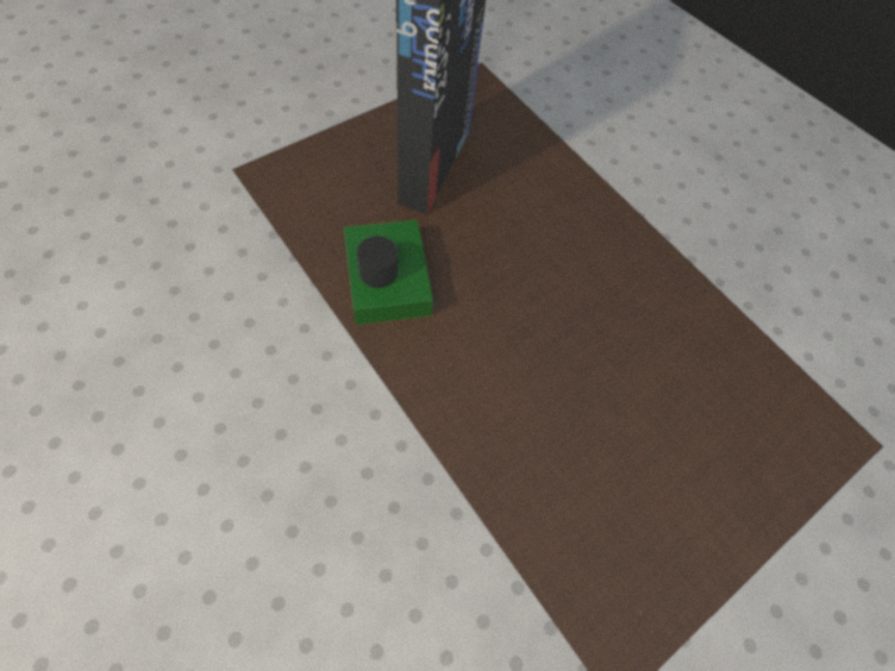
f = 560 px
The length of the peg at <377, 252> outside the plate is 0.8 in.
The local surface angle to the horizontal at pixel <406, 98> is 90°.
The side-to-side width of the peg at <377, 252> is 0.9 in.
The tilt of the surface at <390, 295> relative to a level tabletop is 1°.
